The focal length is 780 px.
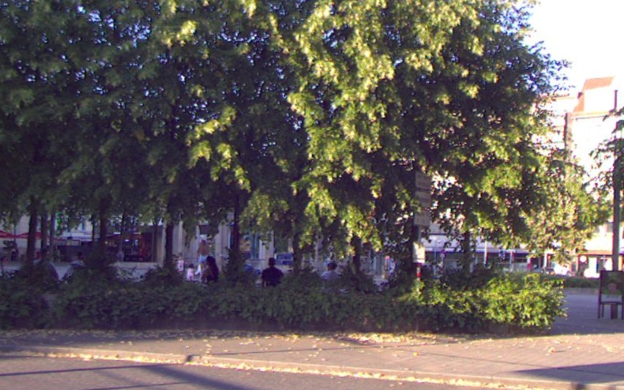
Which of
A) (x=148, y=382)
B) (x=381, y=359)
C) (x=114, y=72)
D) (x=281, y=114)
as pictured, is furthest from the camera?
(x=281, y=114)

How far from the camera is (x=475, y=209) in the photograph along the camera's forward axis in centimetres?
1595

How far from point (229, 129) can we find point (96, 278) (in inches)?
139

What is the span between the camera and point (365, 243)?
52.8ft

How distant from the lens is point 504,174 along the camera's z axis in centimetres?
1502

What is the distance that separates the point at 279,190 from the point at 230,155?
1.12 meters

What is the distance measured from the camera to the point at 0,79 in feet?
40.7

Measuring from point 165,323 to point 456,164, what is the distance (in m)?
6.54

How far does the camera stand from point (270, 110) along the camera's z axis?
1409cm

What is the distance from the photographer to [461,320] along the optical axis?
1611 cm

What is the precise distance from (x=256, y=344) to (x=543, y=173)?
8.42 metres

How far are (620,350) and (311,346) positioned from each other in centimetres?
532

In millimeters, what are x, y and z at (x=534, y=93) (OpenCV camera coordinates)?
(4757, -2086, 17646)

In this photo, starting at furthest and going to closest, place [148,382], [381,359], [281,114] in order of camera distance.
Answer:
1. [281,114]
2. [381,359]
3. [148,382]

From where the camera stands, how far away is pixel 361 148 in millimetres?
14691

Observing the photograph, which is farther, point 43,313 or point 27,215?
point 27,215

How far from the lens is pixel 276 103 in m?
14.2

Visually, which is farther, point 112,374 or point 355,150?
point 355,150

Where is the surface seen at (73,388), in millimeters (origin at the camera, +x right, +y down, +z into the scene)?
(-2576, 2003, 8087)

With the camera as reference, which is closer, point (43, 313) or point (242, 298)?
point (43, 313)

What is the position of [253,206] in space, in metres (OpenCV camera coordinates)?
(-1.05, 0.20, 13.65)

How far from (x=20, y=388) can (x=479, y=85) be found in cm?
1122

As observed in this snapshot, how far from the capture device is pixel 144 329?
12644 mm
